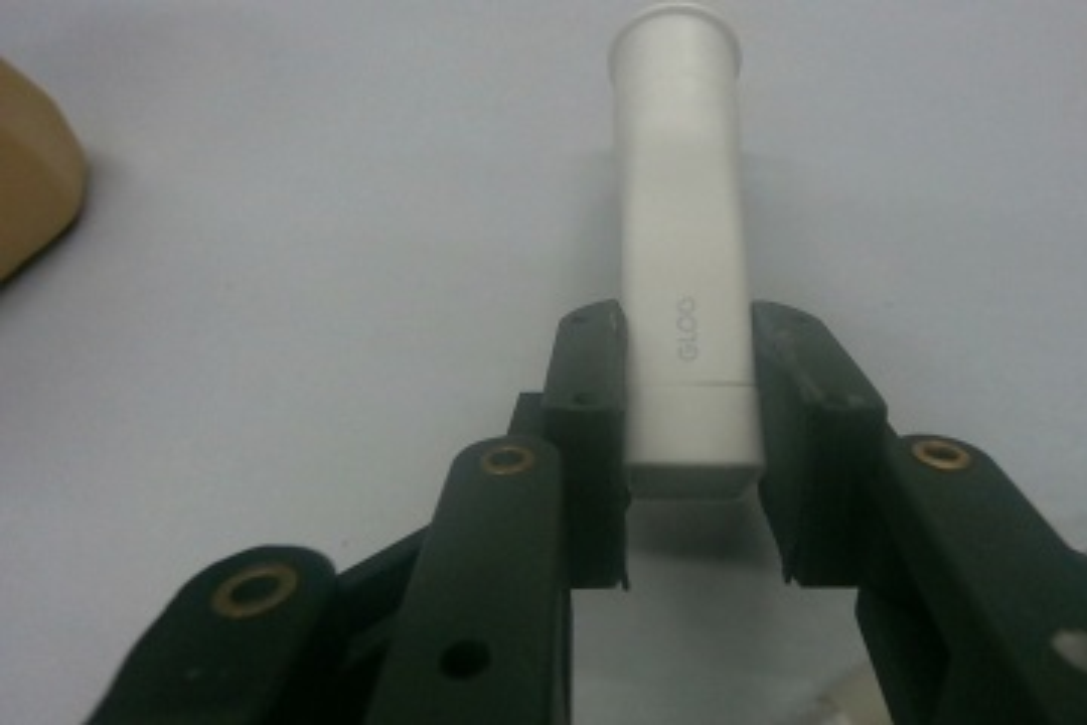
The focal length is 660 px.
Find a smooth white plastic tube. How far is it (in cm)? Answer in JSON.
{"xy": [695, 460], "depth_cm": 8.1}
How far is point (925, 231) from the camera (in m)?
0.135
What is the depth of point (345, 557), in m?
0.109
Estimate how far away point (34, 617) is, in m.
0.107
